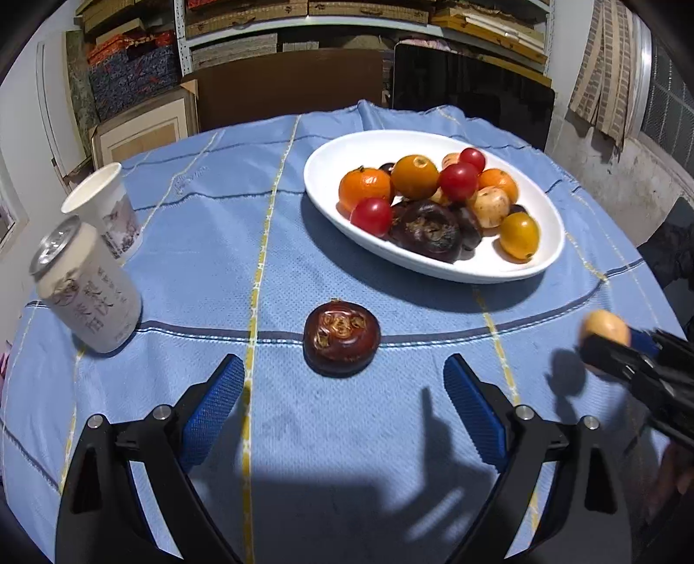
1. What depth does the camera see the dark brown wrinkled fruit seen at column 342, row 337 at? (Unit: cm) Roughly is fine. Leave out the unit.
13
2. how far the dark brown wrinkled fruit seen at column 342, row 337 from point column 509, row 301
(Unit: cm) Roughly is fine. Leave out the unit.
14
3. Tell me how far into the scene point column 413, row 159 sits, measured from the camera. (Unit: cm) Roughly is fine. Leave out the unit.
17
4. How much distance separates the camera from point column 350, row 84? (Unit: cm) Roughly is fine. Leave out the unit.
94
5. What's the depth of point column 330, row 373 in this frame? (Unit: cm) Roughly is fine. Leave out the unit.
14
